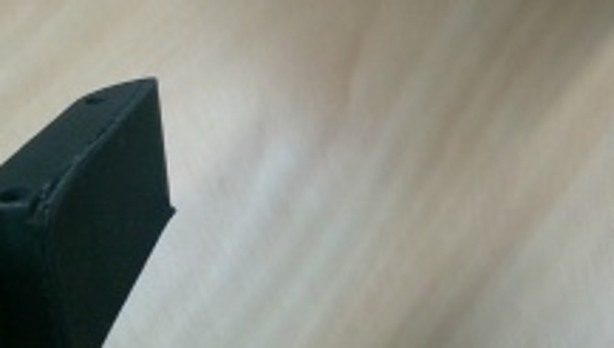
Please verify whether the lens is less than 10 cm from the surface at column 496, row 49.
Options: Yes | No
No
